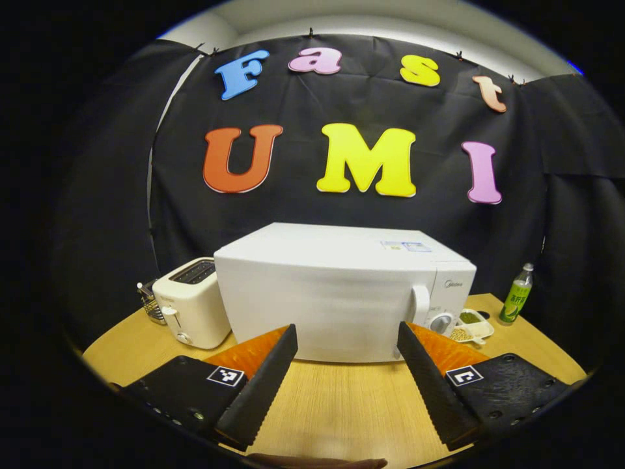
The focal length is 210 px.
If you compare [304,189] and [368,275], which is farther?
[304,189]

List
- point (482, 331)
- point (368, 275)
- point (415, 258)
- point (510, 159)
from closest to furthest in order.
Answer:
point (368, 275)
point (415, 258)
point (482, 331)
point (510, 159)

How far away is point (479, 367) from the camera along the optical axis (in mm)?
50

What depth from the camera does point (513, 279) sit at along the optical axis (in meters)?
0.610

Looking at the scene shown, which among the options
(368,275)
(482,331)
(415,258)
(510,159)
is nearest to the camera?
(368,275)

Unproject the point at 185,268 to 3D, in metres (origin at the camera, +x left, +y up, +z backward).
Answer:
(0.308, -0.086, -0.428)

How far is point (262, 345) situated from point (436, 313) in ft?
0.924

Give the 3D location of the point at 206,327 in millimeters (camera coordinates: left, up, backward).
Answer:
(215, -198, -328)

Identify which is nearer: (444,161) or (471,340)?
(471,340)

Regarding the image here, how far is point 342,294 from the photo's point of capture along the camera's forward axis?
0.902 feet

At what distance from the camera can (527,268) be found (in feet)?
0.991

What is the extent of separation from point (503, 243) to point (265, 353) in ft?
3.164

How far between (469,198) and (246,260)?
766 millimetres

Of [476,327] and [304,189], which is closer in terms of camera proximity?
[476,327]

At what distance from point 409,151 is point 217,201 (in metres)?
0.737

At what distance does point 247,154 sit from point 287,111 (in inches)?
9.37

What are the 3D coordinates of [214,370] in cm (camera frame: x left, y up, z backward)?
(5.1, -7.0, -7.0)

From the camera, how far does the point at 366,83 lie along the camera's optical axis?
1.985ft

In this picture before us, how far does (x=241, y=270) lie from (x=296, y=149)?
55.9cm

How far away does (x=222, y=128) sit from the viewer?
681 mm

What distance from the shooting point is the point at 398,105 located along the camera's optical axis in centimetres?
60.8

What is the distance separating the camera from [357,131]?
651 mm

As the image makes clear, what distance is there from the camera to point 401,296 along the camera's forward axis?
26.4 cm
